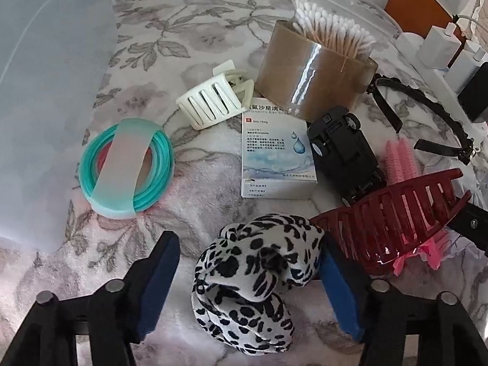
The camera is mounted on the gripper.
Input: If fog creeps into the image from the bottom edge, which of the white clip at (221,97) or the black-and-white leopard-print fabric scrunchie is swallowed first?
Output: the black-and-white leopard-print fabric scrunchie
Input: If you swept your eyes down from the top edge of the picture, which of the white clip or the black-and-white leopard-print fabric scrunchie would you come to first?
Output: the white clip
